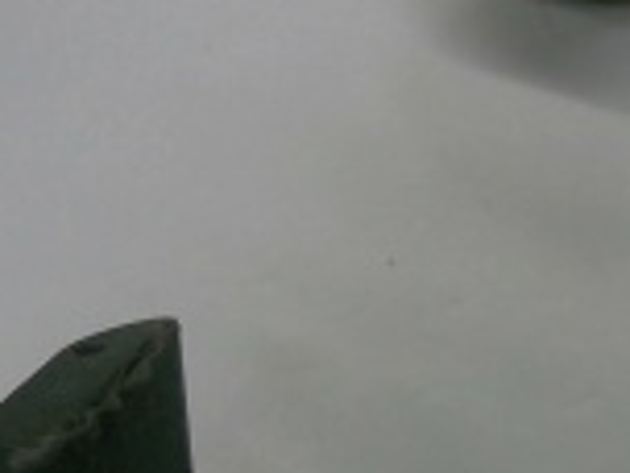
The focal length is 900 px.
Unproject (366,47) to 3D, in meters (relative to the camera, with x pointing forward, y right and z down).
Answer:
(0.171, 0.010, -0.035)

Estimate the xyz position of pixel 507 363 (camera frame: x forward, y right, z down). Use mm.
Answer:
(131, 29, 19)

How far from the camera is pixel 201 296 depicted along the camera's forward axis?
144 mm

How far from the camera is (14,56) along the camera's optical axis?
0.179m

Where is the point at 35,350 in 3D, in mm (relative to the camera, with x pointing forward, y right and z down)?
(143, -42, 18)

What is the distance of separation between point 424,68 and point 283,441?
75mm

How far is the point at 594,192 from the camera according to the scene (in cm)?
14.7

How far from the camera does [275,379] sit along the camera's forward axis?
135 mm

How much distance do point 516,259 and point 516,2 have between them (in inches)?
2.34

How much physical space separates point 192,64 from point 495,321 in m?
0.076

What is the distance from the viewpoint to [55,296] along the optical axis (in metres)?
0.148

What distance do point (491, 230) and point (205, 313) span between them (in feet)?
0.155

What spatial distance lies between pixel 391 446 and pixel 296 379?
18 millimetres

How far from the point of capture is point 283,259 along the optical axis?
5.77 inches

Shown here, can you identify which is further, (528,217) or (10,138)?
(10,138)

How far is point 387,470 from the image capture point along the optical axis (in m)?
0.125

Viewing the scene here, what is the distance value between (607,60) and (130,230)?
0.295 ft

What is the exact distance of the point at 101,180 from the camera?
16.0cm

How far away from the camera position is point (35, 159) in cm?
16.4

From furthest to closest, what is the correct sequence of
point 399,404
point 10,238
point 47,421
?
point 10,238
point 399,404
point 47,421

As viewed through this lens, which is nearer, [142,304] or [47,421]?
[47,421]

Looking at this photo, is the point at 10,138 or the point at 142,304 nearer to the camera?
the point at 142,304

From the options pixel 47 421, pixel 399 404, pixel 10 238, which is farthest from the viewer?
pixel 10 238
